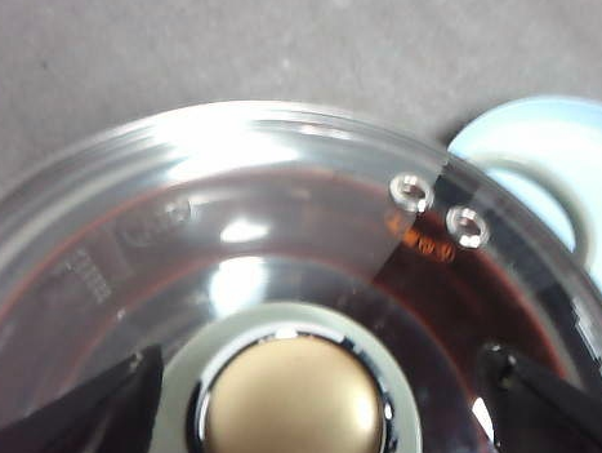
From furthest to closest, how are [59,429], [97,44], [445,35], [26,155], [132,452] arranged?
[445,35] → [97,44] → [26,155] → [132,452] → [59,429]

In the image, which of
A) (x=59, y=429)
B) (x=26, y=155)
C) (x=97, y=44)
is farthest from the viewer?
(x=97, y=44)

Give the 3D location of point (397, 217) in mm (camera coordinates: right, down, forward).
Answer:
(37, -3, 222)

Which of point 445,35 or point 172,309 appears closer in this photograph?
point 172,309

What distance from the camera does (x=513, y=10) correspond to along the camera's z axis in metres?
0.455

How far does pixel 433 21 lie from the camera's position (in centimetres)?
44.3

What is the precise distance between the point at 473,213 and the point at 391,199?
0.031 meters

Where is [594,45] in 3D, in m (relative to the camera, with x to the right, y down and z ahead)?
(0.224, -0.138, 0.446)

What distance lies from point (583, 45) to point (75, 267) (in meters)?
0.404

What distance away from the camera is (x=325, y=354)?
135 millimetres

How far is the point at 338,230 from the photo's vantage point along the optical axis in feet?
0.749

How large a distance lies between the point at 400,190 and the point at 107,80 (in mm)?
253

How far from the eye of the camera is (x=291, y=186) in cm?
22.7

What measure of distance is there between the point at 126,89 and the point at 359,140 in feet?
0.732

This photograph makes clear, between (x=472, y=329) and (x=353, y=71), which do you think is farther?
(x=353, y=71)

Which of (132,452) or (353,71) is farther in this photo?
(353,71)

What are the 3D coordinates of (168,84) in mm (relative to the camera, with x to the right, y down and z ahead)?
(-88, -94, 397)

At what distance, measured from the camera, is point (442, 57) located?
428 mm

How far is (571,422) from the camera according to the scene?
0.299ft

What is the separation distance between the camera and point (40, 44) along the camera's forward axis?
40.3cm

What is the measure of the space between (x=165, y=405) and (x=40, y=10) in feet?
1.199

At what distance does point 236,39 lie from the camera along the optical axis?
41.9 cm

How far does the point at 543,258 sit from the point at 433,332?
0.050 m
